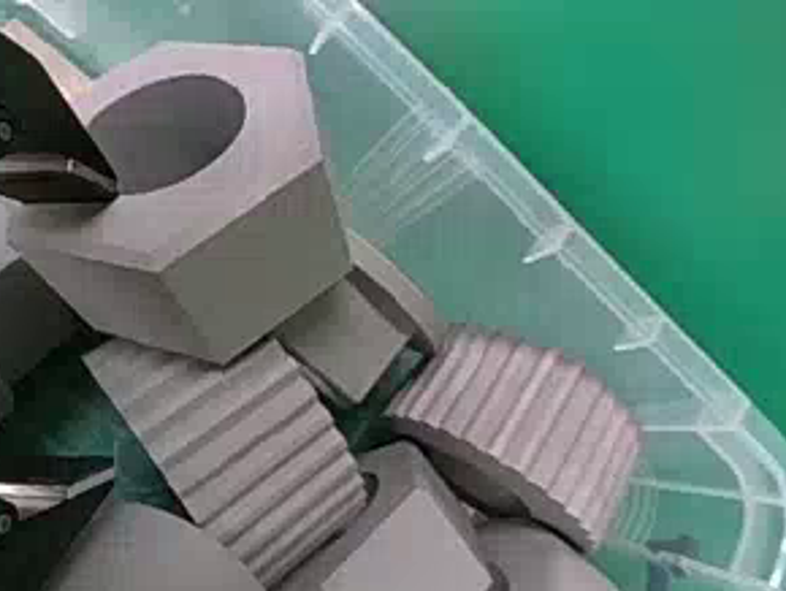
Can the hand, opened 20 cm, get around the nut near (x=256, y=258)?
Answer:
Yes.
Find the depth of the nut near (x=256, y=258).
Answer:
Roughly 15.7 cm.
